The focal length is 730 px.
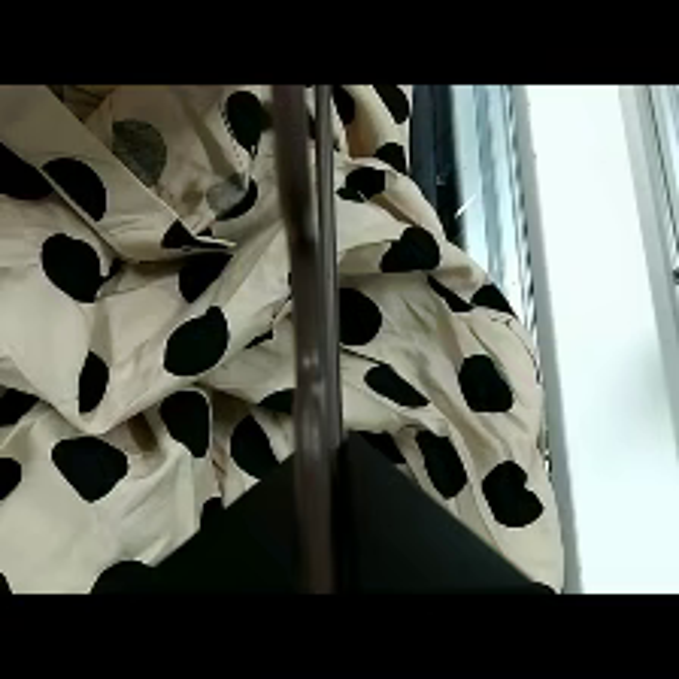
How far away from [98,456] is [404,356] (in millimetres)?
120

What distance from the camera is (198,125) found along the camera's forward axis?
0.27 metres

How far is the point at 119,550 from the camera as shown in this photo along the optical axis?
0.24 m

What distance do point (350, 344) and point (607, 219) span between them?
0.589 feet

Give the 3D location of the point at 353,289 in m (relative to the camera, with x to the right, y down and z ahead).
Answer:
(0.014, -0.024, 0.285)

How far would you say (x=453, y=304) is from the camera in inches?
11.58

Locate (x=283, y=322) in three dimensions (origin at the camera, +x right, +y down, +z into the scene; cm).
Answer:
(-1.3, -1.0, 27.4)

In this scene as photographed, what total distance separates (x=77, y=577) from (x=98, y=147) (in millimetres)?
150

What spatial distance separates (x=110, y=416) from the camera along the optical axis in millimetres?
245

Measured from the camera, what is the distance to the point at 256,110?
10.99 inches

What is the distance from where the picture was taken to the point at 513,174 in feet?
1.28

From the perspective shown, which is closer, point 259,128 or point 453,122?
point 259,128

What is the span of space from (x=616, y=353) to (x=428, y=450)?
135mm

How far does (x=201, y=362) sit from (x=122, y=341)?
0.04 meters

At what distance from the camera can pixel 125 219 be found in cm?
26.0

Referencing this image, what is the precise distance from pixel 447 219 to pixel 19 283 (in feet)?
0.71

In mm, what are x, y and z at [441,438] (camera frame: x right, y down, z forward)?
(47, 33, 274)

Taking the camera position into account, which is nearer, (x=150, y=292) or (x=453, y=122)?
(x=150, y=292)

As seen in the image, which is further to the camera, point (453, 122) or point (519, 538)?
point (453, 122)

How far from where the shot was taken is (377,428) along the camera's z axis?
26.9 centimetres

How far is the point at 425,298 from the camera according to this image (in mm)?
291
